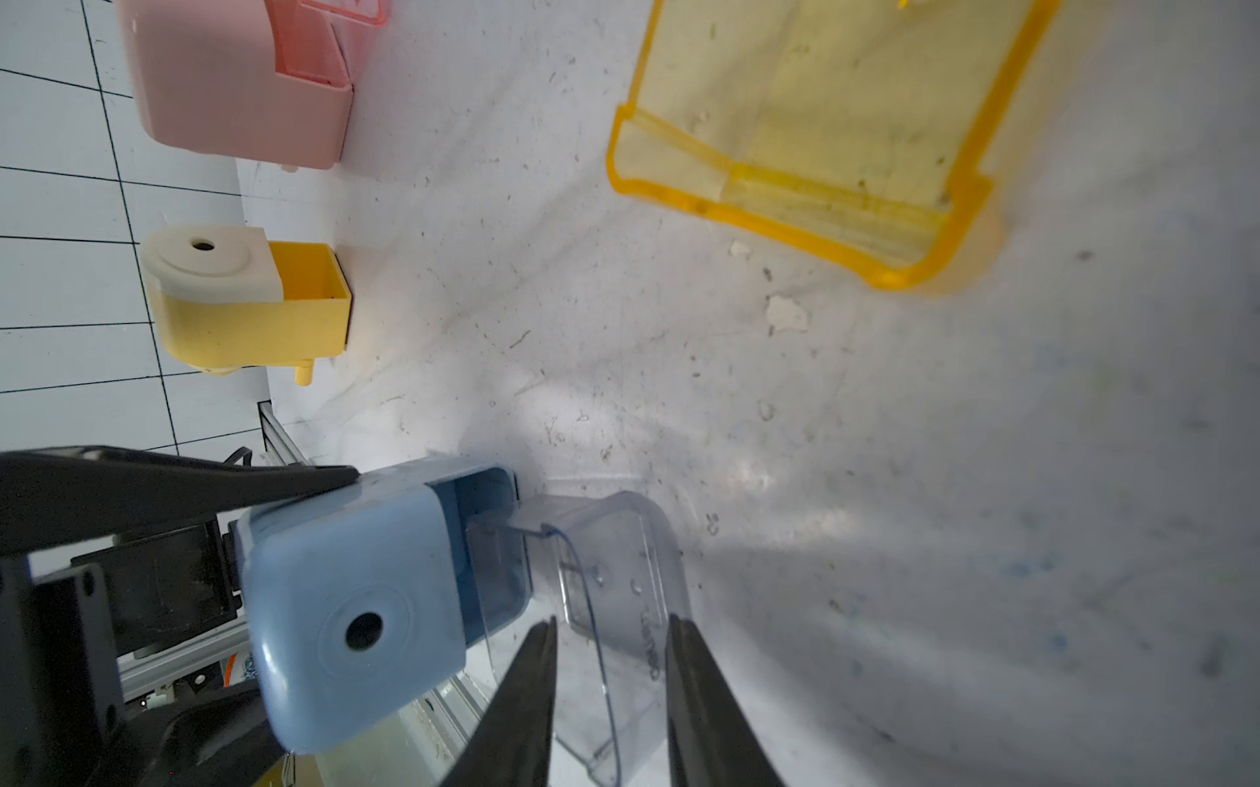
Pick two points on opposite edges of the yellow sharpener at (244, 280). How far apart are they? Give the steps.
True size ≈ 7.5 cm
Edge pixels: (233, 370), (251, 227)
Size in the image = √((251 − 233)² + (370 − 227)²) = 144 px
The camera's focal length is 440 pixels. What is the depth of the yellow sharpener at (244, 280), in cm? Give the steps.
Distance from the camera = focal length × true size / size in the image = 440 × 7.5 / 144 = 22.9 cm
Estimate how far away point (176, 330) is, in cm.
22.0
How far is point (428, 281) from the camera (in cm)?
19.1
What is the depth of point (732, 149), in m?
0.09
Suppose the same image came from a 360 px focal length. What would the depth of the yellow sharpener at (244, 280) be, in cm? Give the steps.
Distance from the camera = focal length × true size / size in the image = 360 × 7.5 / 144 = 18.8 cm
